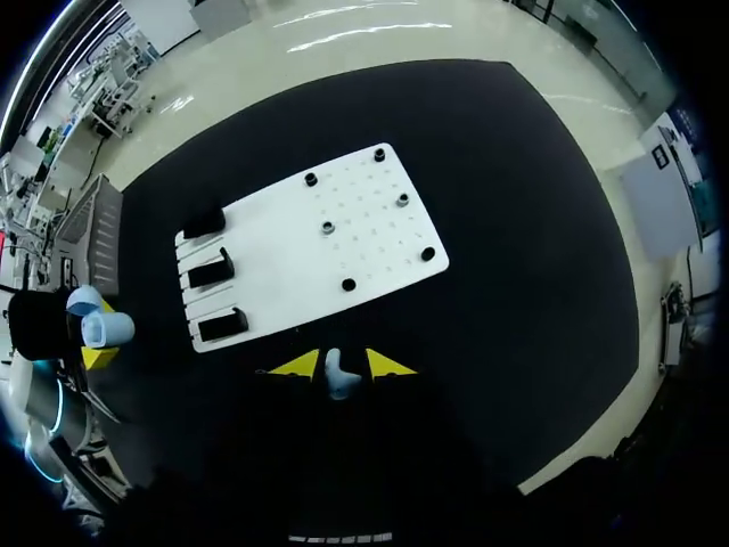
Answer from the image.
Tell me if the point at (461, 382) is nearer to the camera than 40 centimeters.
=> yes
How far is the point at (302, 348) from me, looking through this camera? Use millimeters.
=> 222 millimeters
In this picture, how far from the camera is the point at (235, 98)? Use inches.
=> 12.3 inches
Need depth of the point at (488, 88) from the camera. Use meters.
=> 0.270 meters
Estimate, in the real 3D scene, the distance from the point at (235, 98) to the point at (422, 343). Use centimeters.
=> 46.8 centimeters
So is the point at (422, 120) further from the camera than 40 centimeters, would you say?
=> no
